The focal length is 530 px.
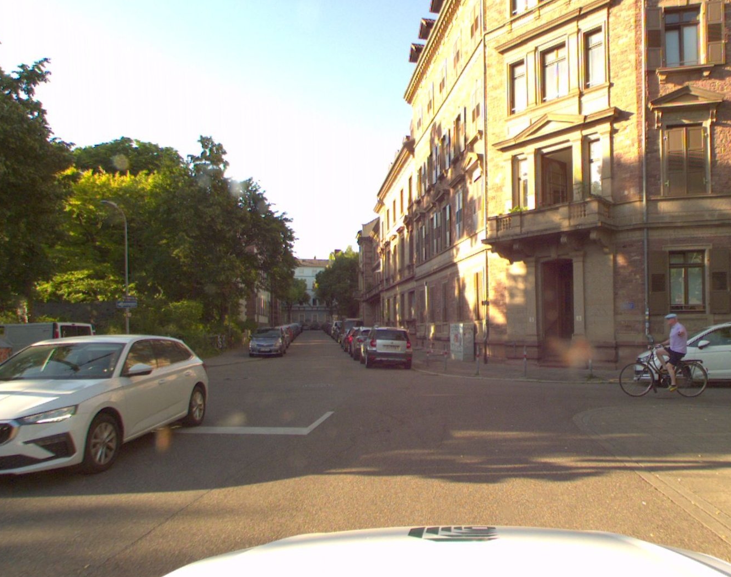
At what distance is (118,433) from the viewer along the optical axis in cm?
640

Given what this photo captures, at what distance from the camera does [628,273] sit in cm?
1647

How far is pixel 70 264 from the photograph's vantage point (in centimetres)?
4948

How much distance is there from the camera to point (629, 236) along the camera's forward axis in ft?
54.0

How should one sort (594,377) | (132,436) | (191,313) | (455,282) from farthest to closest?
(191,313) → (455,282) → (594,377) → (132,436)

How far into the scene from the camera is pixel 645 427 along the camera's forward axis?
671 centimetres

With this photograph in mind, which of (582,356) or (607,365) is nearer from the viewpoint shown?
(607,365)

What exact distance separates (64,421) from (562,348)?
1636 cm

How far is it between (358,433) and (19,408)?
3534mm

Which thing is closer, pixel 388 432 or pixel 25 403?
pixel 25 403

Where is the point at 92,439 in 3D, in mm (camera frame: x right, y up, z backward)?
(-2756, -1557, -5927)

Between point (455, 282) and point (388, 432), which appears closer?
point (388, 432)

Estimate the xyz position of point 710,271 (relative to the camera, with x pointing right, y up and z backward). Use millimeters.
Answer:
(10790, 555, -15349)

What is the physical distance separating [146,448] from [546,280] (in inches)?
626

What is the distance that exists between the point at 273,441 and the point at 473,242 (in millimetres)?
17794

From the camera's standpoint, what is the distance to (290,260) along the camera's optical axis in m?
39.6

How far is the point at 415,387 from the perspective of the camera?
1135 centimetres

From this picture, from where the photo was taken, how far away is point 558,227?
1761cm

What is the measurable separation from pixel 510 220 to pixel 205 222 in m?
21.5

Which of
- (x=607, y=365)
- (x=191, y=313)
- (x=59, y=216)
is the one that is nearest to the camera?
(x=607, y=365)

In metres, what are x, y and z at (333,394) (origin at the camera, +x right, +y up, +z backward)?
(-0.57, -2.08, -10.67)

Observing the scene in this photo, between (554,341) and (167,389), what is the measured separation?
50.6 ft

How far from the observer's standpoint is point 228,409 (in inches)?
369
